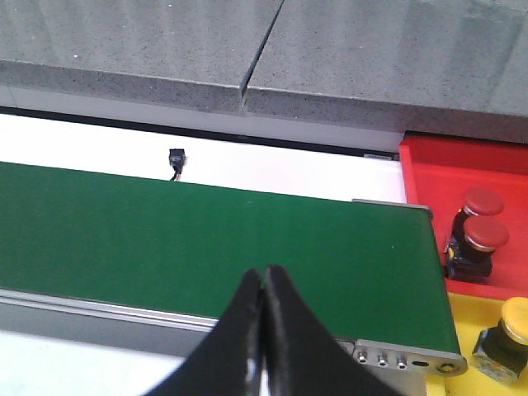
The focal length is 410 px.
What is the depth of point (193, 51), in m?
0.602
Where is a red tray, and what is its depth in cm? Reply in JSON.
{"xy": [442, 167], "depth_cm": 56.1}
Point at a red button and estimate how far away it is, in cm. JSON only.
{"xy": [484, 230], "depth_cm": 37.3}
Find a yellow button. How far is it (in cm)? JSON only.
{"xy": [516, 307], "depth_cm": 31.8}
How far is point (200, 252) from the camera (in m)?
0.358
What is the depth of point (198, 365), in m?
0.069
